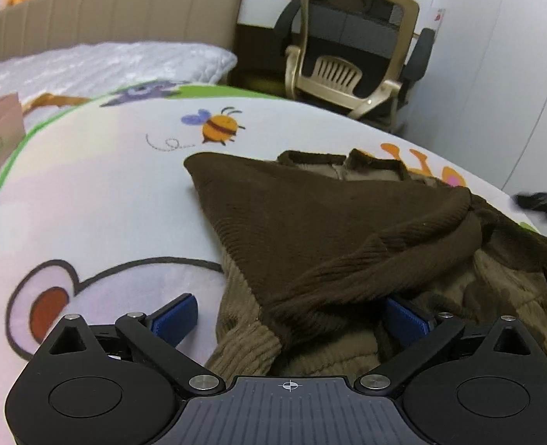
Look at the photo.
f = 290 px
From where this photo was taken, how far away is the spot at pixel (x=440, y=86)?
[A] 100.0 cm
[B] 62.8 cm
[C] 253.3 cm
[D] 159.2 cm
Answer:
[A]
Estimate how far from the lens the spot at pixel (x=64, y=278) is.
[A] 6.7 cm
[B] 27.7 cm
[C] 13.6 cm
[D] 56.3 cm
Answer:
[C]
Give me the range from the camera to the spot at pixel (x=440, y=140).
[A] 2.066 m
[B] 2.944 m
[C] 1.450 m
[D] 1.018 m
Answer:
[D]
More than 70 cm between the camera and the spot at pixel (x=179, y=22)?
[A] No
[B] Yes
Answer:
[B]
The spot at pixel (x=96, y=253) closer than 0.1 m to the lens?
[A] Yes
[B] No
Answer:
[B]
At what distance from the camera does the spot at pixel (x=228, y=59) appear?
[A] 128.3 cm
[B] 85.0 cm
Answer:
[B]
